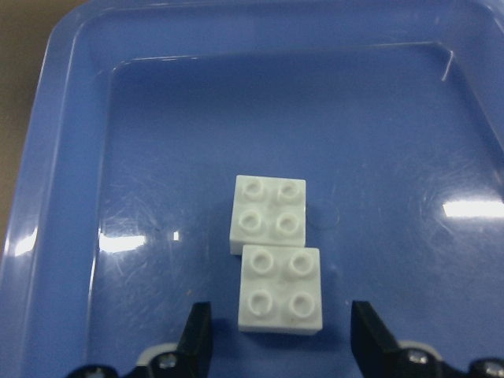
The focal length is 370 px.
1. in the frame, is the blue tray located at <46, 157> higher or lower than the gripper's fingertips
The blue tray located at <46, 157> is higher in the frame.
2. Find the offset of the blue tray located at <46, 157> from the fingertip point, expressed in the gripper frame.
The blue tray located at <46, 157> is 10.2 centimetres left, 7.1 centimetres up and 0.7 centimetres forward.
